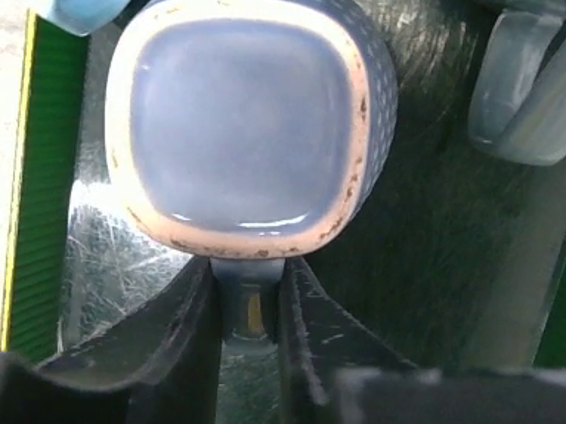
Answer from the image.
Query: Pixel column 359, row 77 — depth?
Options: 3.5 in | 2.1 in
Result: 3.5 in
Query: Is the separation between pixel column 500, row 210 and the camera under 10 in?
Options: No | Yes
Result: Yes
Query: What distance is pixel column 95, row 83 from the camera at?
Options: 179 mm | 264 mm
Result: 179 mm
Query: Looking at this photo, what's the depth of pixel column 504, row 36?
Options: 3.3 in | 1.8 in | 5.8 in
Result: 5.8 in
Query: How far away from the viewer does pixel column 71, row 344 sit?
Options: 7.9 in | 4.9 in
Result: 7.9 in
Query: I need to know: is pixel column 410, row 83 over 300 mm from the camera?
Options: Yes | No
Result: No
